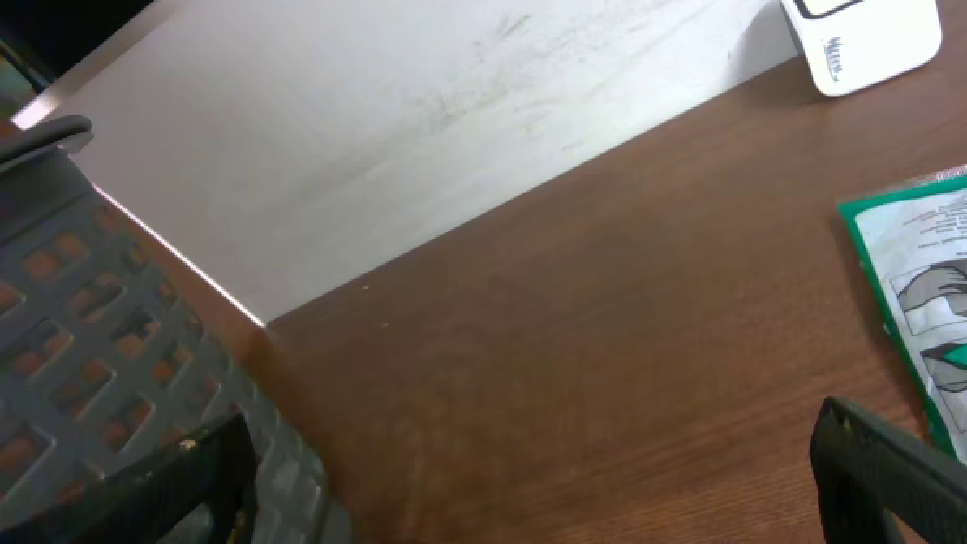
Find the distance between the packet and the camera.
A. 0.052 metres
B. 0.265 metres
C. 0.090 metres
D. 0.154 metres
B. 0.265 metres
left or right of the jaws: the packet
A. left
B. right
B. right
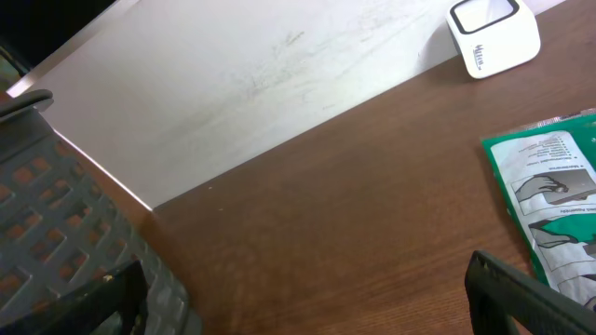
Find the distance between the packet and the camera.
A. 0.871 metres
B. 0.264 metres
C. 0.479 metres
B. 0.264 metres
left or right of the jaws: the packet
A. right
B. left
A. right
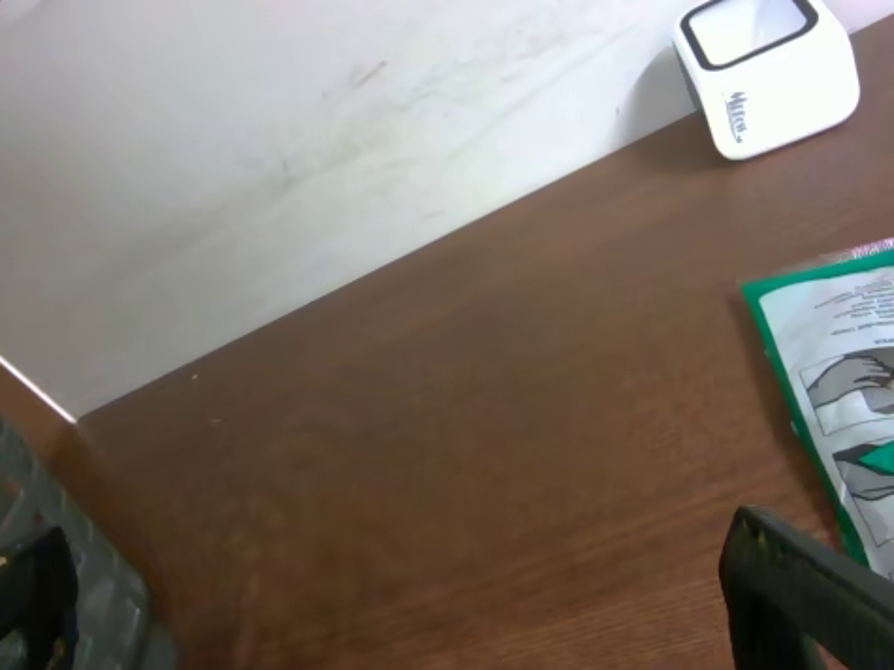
Find the distance between the packet and the camera.
A. 0.264 metres
B. 0.159 metres
A. 0.264 metres
left or right of the jaws: the packet
A. left
B. right
B. right
